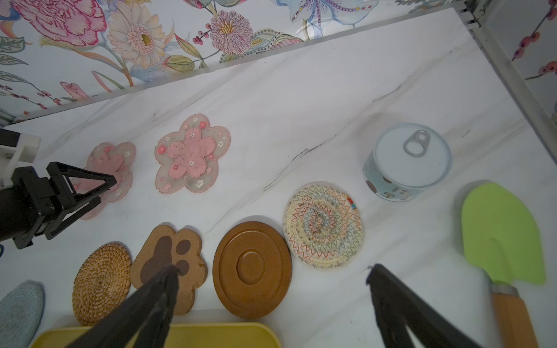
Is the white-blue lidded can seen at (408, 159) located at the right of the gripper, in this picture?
Yes
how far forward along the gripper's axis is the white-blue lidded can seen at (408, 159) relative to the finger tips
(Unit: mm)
Approx. 129 millimeters.
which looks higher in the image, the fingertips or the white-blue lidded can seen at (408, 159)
The white-blue lidded can seen at (408, 159).
